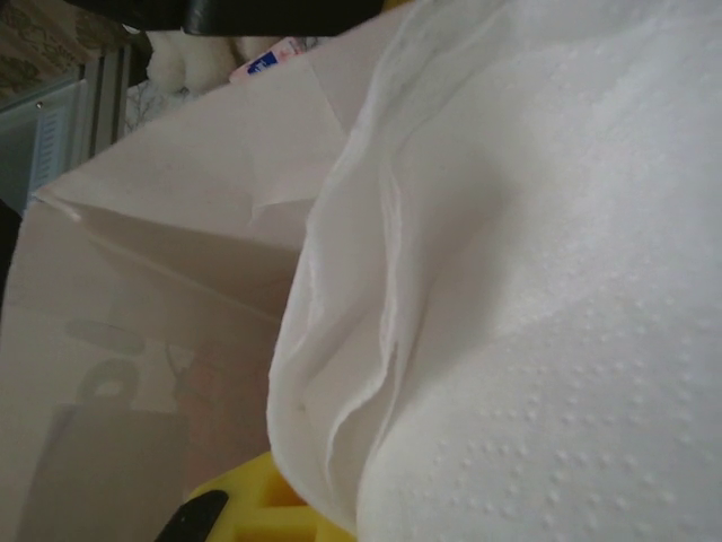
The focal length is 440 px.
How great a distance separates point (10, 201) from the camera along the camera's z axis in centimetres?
50.7

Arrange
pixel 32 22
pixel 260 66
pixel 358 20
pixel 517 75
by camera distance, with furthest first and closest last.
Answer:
pixel 32 22 → pixel 260 66 → pixel 358 20 → pixel 517 75

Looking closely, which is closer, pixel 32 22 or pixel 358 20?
pixel 358 20

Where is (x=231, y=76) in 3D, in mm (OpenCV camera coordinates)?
(-128, -188, 423)

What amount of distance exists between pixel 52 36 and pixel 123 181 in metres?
0.601

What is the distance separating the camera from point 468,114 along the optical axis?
7.1 cm

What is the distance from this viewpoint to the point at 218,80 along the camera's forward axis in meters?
0.425

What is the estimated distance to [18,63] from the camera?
53.9cm

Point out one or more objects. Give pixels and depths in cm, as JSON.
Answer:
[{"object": "white paper napkin", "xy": [530, 282], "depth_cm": 6.3}]

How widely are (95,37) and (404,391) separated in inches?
25.02

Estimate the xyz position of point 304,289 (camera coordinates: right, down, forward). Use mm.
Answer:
(-10, 3, 71)

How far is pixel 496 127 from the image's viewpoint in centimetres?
7.0

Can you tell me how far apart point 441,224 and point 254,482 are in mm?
49

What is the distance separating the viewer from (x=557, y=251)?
6.3 cm

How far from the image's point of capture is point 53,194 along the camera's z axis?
0.076 m

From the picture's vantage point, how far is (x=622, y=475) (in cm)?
4.6

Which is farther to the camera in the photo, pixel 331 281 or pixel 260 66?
pixel 260 66
